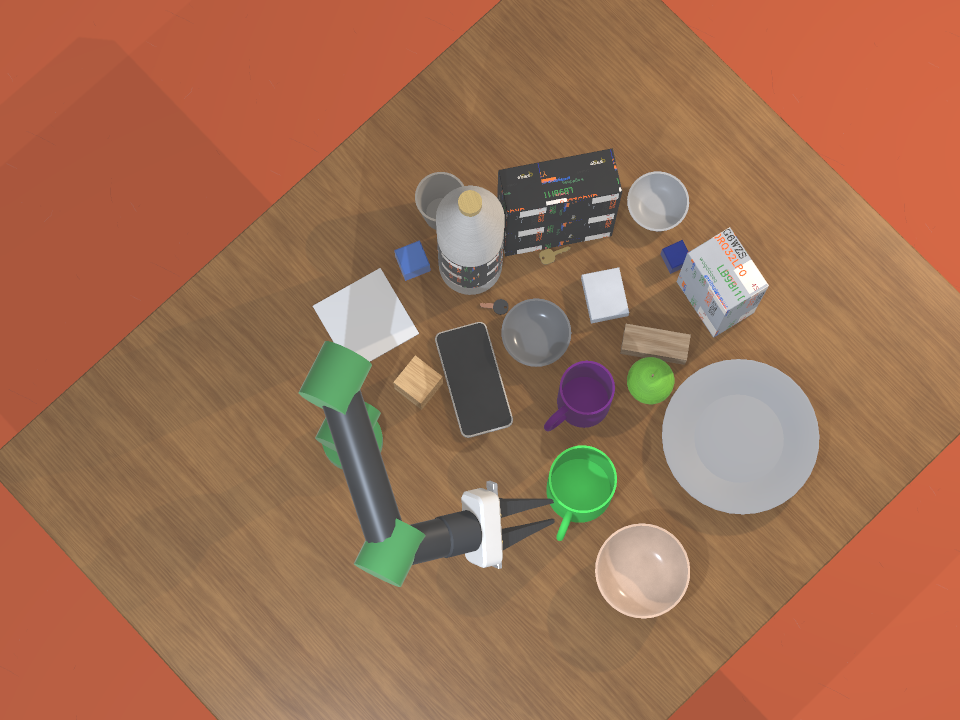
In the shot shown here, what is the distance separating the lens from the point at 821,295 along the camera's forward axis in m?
3.025

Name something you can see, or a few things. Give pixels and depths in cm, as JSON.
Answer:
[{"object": "tile", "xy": [366, 317], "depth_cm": 301.3}, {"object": "bowl", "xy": [658, 201], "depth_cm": 304.8}]

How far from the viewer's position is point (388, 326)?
3011 mm

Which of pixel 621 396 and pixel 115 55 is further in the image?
pixel 115 55

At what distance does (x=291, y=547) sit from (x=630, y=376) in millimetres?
511

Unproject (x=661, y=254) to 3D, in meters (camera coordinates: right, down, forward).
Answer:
(0.250, -0.146, 3.028)

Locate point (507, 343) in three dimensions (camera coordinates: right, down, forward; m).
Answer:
(0.037, -0.022, 2.991)

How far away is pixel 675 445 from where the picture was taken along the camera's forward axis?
2.965m

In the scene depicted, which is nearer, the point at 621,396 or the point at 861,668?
the point at 621,396

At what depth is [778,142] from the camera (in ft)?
10.072

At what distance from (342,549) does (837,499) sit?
671 millimetres

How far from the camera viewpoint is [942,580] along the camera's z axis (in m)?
3.630

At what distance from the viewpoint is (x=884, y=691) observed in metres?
3.592

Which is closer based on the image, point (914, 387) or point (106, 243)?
point (914, 387)

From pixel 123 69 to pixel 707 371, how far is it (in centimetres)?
134.6

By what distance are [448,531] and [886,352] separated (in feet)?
2.441

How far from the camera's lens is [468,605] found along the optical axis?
9.632 feet

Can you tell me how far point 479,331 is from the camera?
300.5 centimetres
